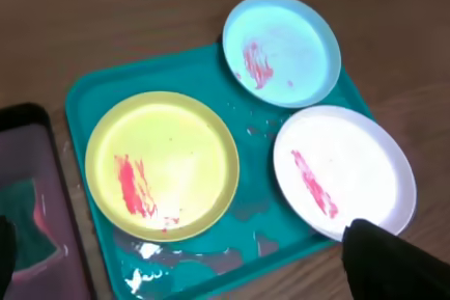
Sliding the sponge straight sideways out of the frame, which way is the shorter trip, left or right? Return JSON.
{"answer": "left"}
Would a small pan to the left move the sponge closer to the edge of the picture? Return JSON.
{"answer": "no"}
